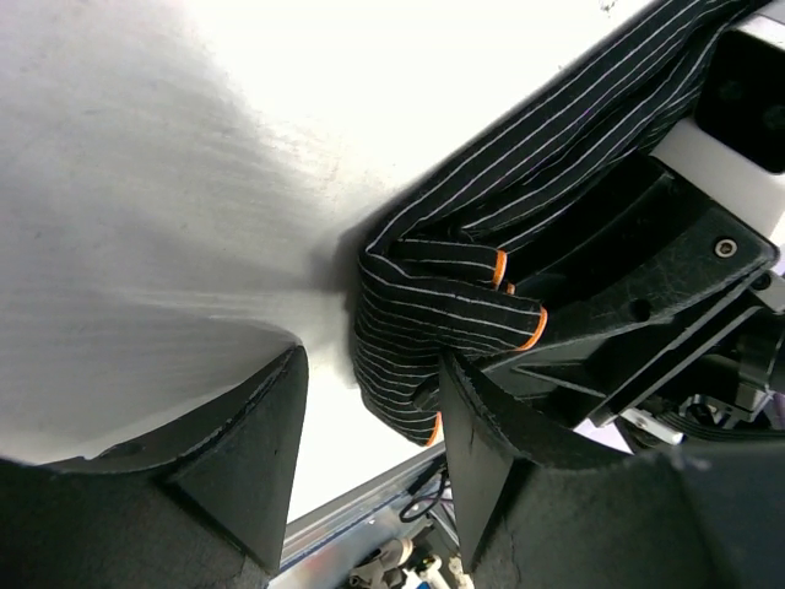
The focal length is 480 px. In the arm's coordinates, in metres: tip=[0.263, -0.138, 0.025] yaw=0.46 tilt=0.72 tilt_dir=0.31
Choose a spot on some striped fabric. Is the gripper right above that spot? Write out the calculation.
Striped fabric: at (434, 291)
Spot straight below the gripper: (351, 331)
Offset right in the image ≈ 0.017 m
Offset up in the image ≈ 0.026 m
Image right, in the arm's axes = (cos(yaw), sin(yaw)) = (cos(0.46), sin(0.46)) = (0.896, 0.444)
Image up, in the arm's axes = (-sin(yaw), cos(yaw)) = (-0.444, 0.896)
Move = offset right * image right + offset up * image up = 0.017 * (0.896, 0.444) + 0.026 * (-0.444, 0.896) = (0.004, 0.031) m
New position = tip + move = (0.263, -0.138) + (0.004, 0.031) = (0.267, -0.107) m
Length of the move = sqrt(0.004^2 + 0.031^2) = 0.031 m
Lined up (within 0.02 m)? 0.031 >= 0.02, so no
